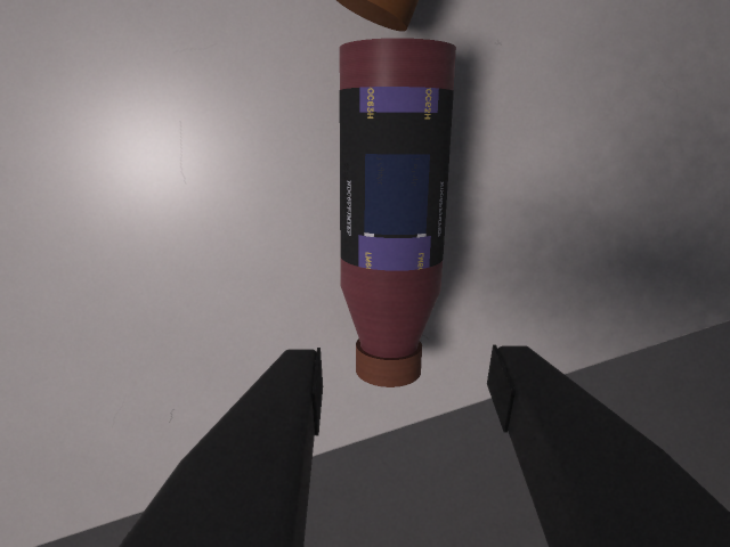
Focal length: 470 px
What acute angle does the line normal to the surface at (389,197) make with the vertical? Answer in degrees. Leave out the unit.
7
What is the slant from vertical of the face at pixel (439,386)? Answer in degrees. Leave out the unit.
90
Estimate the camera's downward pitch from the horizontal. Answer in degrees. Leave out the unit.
73
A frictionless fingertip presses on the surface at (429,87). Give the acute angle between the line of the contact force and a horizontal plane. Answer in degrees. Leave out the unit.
61
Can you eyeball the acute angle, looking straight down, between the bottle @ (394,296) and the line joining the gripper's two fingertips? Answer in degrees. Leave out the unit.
89
